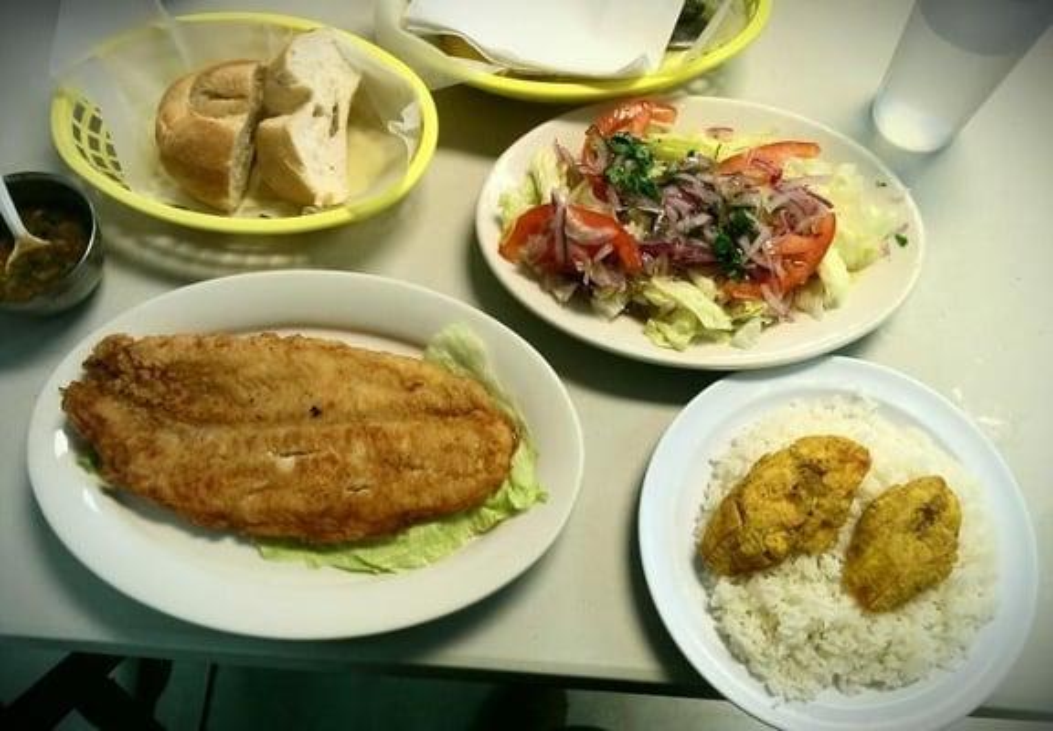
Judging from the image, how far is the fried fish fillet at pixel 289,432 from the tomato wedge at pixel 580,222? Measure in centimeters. 20.5 centimeters
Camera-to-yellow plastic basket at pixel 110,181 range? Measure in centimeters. 81.3 centimeters
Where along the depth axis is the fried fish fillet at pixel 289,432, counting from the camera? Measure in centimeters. 73.0 centimeters
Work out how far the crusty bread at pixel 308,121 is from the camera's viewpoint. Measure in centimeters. 83.4 centimeters
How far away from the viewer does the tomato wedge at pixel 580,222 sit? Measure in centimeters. 79.5 centimeters
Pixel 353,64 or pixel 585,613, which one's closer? Pixel 585,613
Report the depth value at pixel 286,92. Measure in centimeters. 83.8 centimeters
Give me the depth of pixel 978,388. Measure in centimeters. 81.7 centimeters
